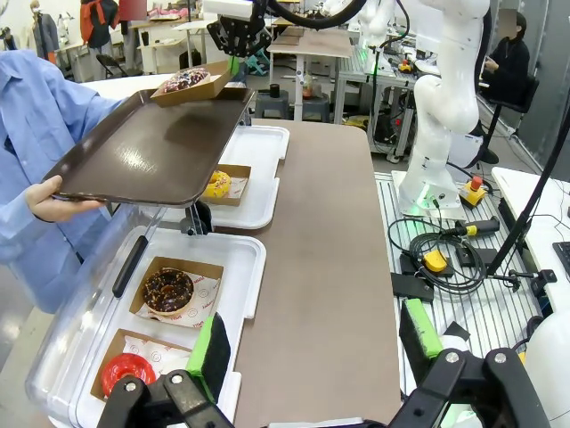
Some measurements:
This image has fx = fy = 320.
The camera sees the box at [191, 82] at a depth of 54.5 cm.
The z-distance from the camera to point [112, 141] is 53.2 cm.
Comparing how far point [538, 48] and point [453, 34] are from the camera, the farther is point [538, 48].
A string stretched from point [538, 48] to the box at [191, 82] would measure 344.1 cm.
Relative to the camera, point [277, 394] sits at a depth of 43.9 cm.
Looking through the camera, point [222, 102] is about 63.4 cm away.
